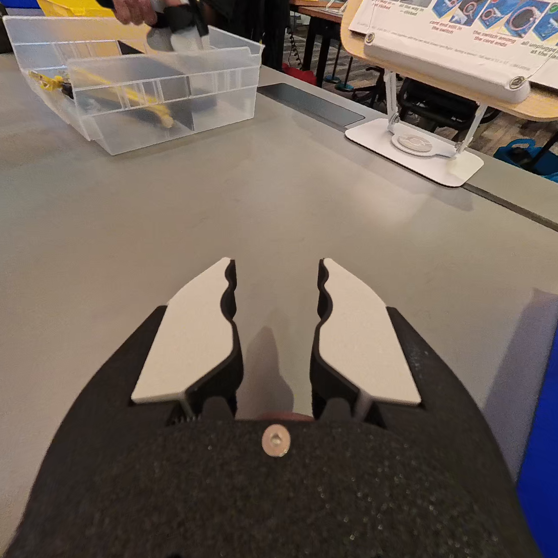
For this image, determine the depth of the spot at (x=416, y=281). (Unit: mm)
243mm
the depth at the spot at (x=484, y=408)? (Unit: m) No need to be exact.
0.17m
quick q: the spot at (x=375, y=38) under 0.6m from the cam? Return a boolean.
true
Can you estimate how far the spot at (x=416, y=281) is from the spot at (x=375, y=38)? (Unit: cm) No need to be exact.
34cm
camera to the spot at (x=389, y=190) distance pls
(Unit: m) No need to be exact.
0.35m
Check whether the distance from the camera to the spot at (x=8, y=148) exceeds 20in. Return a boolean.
false
